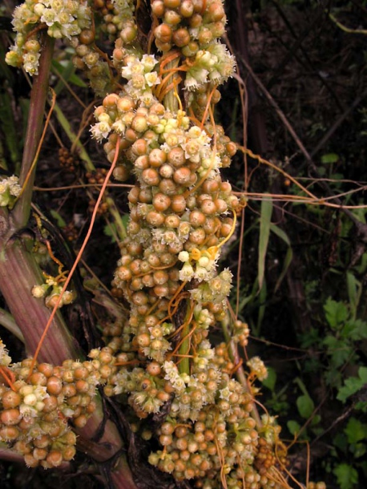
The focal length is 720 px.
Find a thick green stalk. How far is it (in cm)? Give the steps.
Pixel: (33, 133)
Opposite edges: (18, 228), (47, 35)
Apparent span = sqrt((47 - 18)^2 + (228 - 35)^2) = 195 px
True span: about 3.9 cm
Distance from the camera = focal length * true span / apparent span = 720 * 3.9 / 195 = 14.4 cm
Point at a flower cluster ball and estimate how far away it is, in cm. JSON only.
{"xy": [53, 293], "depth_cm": 14.9}
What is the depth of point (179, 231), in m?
0.130
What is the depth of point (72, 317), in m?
0.164
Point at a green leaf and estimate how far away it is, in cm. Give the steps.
Pixel: (264, 238)
Opposite edges: (259, 289), (267, 200)
Apparent span = sqrt((267 - 259)^2 + (289 - 200)^2) = 89 px
True span: about 2.5 cm
Distance from the camera = focal length * true span / apparent span = 720 * 2.5 / 89 = 20.2 cm
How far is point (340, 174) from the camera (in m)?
0.259
